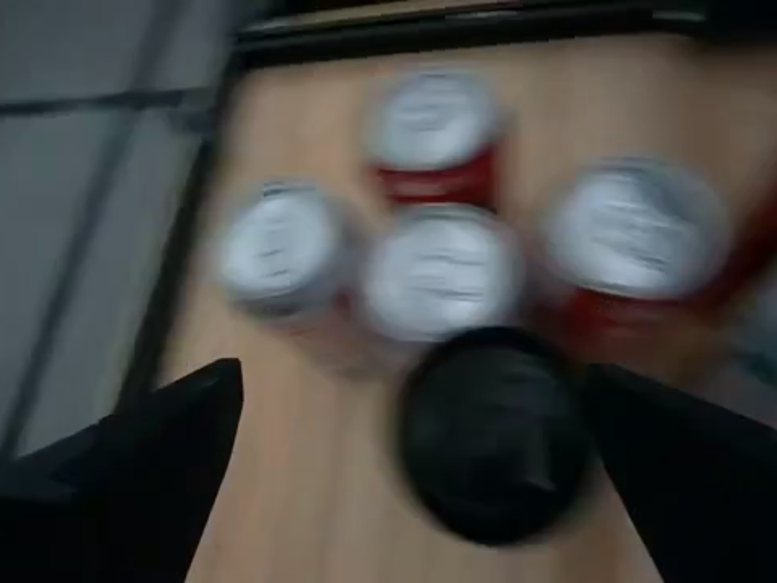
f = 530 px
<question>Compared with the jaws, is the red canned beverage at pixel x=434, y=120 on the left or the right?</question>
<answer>right</answer>
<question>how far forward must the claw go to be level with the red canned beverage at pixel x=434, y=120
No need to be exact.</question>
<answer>approximately 13 cm</answer>
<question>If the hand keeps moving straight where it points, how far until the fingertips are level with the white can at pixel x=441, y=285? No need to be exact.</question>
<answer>approximately 8 cm</answer>
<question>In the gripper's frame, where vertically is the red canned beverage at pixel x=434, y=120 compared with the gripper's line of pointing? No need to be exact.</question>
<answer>5 cm up</answer>
